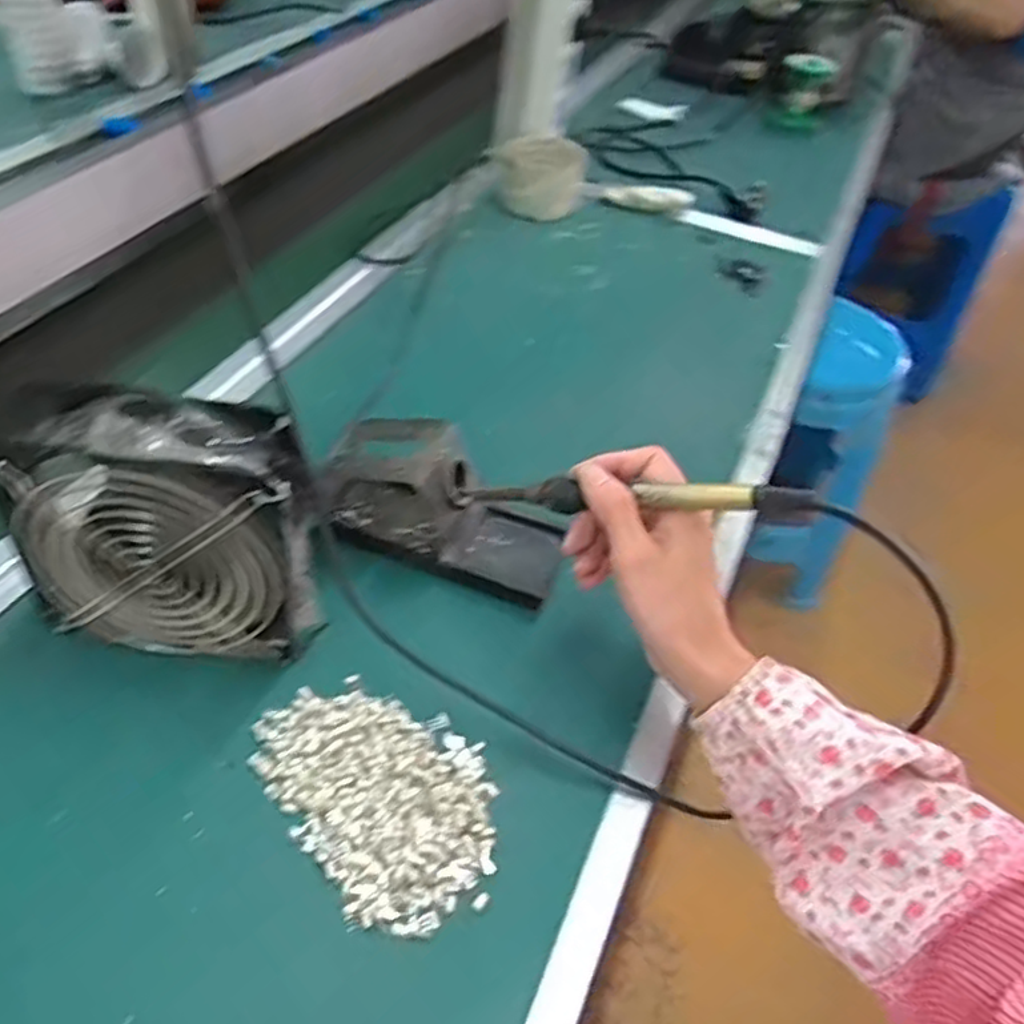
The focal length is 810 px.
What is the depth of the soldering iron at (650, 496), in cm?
43.7
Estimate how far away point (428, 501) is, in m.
0.488
